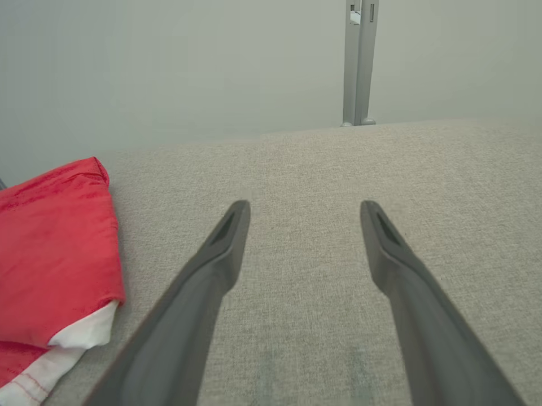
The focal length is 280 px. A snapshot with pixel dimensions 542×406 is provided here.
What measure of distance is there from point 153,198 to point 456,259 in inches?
10.90

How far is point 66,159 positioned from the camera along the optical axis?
764mm

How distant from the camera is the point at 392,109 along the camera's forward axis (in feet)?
2.305

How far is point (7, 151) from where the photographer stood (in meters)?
0.749

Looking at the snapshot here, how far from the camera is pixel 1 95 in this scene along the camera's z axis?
2.156ft

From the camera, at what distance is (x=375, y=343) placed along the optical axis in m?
0.156

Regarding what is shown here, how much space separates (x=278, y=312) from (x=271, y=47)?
1.947 ft

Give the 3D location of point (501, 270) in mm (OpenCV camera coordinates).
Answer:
(157, 47, 174)

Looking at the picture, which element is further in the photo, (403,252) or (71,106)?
(71,106)

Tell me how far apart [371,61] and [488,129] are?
0.375 m

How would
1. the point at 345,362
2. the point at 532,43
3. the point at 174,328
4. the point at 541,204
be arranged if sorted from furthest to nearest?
the point at 532,43
the point at 541,204
the point at 345,362
the point at 174,328

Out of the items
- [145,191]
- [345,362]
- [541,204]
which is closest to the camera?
[345,362]

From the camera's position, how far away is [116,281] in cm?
18.7

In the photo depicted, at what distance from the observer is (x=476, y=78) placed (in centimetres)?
64.9

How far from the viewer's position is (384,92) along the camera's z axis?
2.213 feet

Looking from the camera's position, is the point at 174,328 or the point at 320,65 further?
the point at 320,65

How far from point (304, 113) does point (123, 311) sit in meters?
0.615

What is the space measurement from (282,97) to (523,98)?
2.193ft

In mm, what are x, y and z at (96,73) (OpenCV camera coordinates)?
(-390, -292, 632)

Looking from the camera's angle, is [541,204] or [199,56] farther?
[199,56]

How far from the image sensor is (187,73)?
63.5cm

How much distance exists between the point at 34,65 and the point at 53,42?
0.243 ft

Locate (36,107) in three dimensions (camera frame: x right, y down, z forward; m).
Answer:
(-0.557, -0.227, 0.677)
